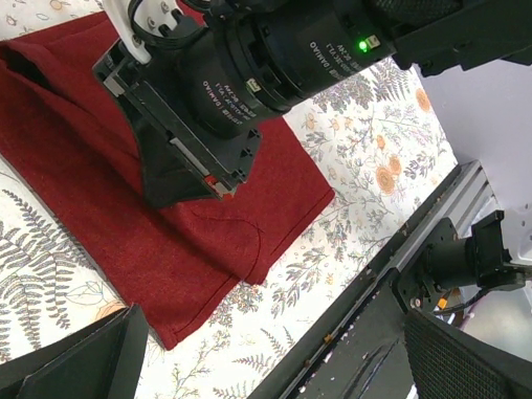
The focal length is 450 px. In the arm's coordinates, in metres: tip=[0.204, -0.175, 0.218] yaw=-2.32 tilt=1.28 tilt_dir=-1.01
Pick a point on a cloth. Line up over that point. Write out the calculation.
Cloth: at (176, 253)
Going straight down, the gripper lands at: (73, 357)
Error right in the picture ~ 0.068 m
Error up in the picture ~ 0.086 m
Picture right, in the arm's axes = (cos(yaw), sin(yaw)) = (cos(-2.32), sin(-2.32)) = (-0.681, -0.732)
Picture up, in the arm's axes = (-sin(yaw), cos(yaw)) = (0.732, -0.681)
Move = error right * picture right + error up * picture up = 0.068 * (-0.681, -0.732) + 0.086 * (0.732, -0.681) = (0.017, -0.108) m
Target = tip + move = (0.204, -0.175) + (0.017, -0.108) = (0.221, -0.283) m
Distance to move = sqrt(0.017**2 + (-0.108)**2) = 0.109 m
Already lined up (within 0.02 m)? 0.109 >= 0.02, so no
